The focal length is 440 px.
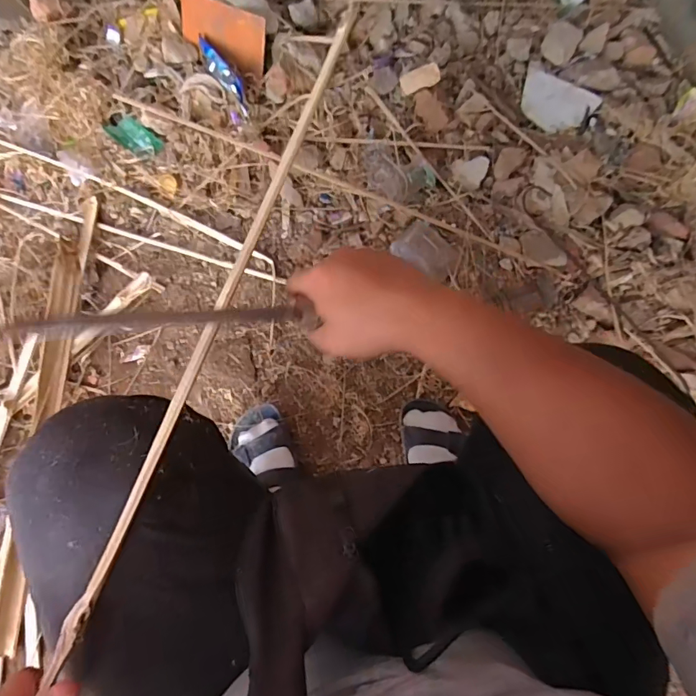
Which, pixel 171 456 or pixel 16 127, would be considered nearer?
pixel 171 456

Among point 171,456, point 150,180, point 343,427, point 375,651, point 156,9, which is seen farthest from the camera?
point 156,9

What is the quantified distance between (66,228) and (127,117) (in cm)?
25.9

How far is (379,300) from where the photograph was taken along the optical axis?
32.7 centimetres

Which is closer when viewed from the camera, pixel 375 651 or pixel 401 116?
pixel 375 651

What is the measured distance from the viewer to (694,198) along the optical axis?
0.896 m

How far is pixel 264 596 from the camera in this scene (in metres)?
0.280

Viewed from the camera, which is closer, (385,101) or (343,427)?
(343,427)

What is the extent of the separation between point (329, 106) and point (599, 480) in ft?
2.924

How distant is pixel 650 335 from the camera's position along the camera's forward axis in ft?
2.626

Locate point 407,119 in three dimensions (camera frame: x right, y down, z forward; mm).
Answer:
(123, -477, 928)

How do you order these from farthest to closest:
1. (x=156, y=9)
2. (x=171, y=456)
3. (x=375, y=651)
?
(x=156, y=9) → (x=171, y=456) → (x=375, y=651)

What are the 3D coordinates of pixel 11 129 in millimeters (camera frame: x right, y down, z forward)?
(-688, -447, 890)

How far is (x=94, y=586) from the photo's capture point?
0.313m

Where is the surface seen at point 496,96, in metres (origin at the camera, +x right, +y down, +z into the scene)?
(0.312, -0.528, 0.941)

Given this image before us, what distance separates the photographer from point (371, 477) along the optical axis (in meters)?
0.379

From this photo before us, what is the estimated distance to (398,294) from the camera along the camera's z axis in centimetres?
32.0

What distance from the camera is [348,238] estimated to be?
0.881 meters

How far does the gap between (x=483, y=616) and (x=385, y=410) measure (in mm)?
474

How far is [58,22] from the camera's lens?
3.086 feet

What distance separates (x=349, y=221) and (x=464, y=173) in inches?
10.00

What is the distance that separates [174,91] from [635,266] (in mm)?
970

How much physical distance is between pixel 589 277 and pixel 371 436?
0.499 metres
